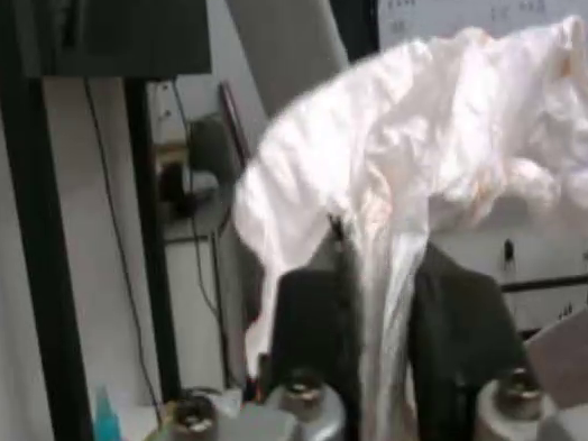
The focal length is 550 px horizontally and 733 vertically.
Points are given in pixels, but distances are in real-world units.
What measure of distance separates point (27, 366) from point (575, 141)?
2.785 ft

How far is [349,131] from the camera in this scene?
138 millimetres

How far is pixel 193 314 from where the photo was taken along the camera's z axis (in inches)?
65.23

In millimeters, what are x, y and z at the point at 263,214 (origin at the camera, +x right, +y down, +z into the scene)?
(-8, -1, 140)

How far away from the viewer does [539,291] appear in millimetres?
2861

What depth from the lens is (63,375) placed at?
763 mm

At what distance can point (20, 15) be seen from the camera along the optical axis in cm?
63.6

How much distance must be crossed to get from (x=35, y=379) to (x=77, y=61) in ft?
1.24

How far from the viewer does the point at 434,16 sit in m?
2.46

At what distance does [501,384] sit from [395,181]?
0.162ft

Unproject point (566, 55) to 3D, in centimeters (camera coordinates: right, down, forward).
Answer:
(6.9, -3.1, 13.7)

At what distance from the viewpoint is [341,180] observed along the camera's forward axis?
0.443ft

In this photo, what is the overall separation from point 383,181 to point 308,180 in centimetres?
1.9

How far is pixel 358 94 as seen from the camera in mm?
140

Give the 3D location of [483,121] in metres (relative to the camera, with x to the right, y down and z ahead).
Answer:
(0.046, -0.018, 0.130)

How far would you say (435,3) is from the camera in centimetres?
245.0
